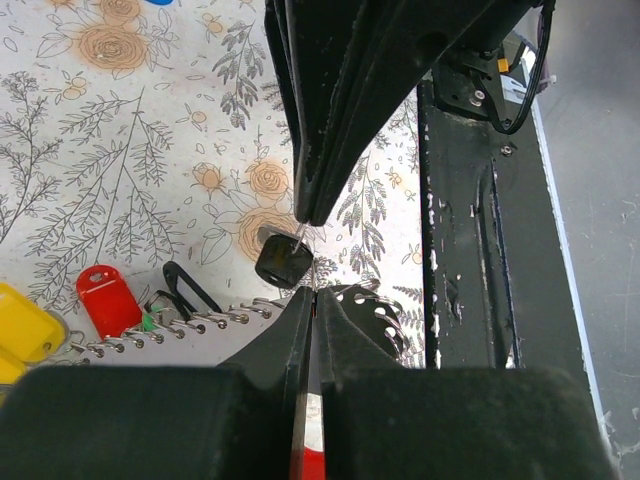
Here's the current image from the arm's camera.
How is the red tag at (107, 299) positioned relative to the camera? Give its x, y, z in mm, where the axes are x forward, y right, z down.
(195, -109, 27)
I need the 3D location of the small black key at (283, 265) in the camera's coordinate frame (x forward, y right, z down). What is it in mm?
(189, -19, 10)
